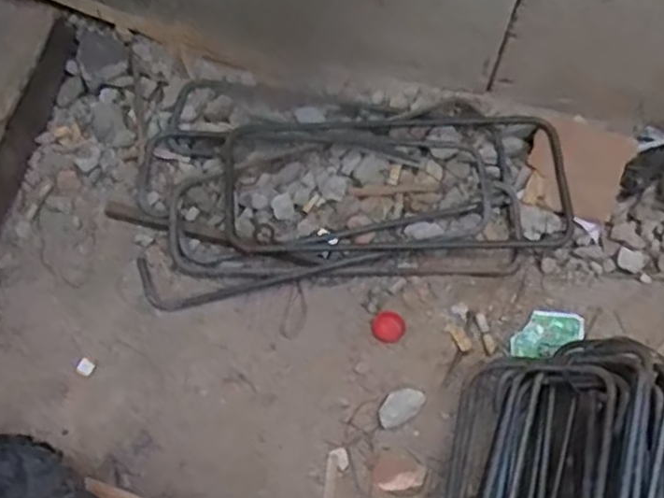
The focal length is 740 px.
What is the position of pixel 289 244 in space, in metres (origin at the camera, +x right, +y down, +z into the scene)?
(-0.042, -0.004, 0.743)

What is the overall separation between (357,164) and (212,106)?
0.171m

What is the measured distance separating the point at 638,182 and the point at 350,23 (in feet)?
1.147

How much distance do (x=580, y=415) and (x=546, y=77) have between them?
0.369m

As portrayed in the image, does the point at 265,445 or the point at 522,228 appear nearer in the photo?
the point at 265,445

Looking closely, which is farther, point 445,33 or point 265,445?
point 445,33

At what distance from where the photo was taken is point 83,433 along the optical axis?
66.5cm

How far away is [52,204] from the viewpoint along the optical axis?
759 millimetres

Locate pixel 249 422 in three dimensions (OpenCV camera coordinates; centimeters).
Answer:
(-7.5, 15.9, 67.6)

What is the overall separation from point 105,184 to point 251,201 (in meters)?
0.151

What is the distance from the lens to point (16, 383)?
689mm

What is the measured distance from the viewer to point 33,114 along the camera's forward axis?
773mm

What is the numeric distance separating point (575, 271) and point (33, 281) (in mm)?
540

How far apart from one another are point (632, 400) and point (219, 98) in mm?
524

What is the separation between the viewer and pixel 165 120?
0.803 meters

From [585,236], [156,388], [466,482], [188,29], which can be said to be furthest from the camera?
[188,29]

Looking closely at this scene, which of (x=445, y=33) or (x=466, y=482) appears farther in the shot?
(x=445, y=33)

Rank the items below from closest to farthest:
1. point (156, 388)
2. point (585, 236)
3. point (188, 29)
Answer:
point (156, 388) < point (585, 236) < point (188, 29)

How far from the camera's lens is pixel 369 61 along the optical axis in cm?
83.3

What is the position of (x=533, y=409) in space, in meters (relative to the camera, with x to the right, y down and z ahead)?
(0.174, 0.138, 0.630)

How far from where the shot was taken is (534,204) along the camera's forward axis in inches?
30.52

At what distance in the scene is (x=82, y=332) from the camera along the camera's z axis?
28.08 inches

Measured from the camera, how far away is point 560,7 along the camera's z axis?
0.726m
